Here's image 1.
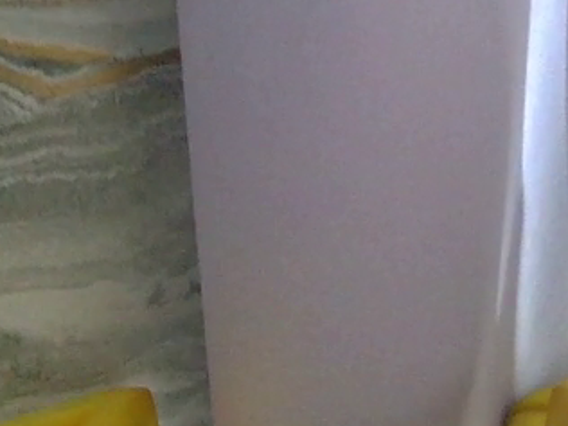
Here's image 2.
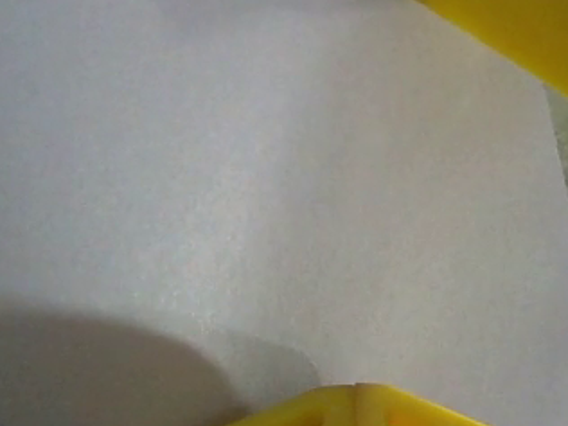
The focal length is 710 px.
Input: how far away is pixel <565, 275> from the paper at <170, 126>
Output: around 0.100 meters
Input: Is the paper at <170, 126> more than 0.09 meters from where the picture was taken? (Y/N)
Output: N
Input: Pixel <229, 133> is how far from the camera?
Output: around 0.076 meters
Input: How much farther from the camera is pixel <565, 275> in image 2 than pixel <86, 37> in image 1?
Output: 0.049 meters
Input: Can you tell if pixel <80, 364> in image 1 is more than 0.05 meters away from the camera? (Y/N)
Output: Y
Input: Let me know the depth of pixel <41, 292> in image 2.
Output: around 0.066 meters
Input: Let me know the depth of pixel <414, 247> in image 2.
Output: around 0.103 meters
